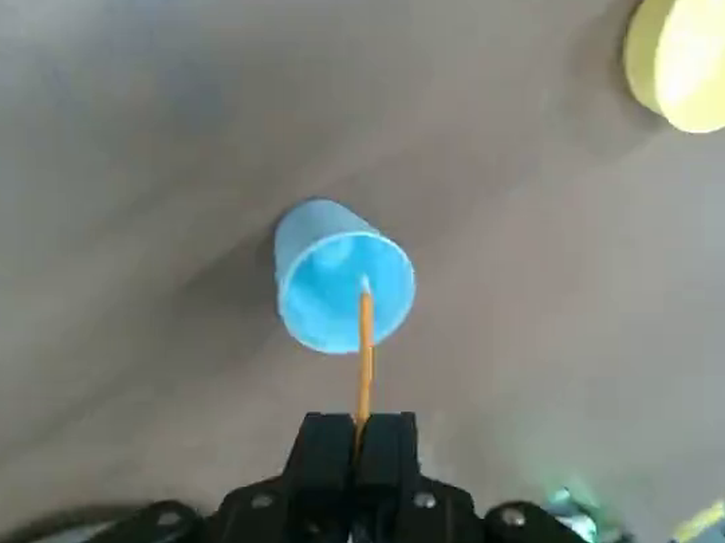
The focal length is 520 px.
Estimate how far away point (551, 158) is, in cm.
39.4
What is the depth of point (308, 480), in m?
0.111
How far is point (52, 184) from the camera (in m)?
0.283
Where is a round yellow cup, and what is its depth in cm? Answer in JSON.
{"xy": [713, 27], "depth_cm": 38.3}
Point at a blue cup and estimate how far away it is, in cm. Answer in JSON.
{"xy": [323, 268], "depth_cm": 35.5}
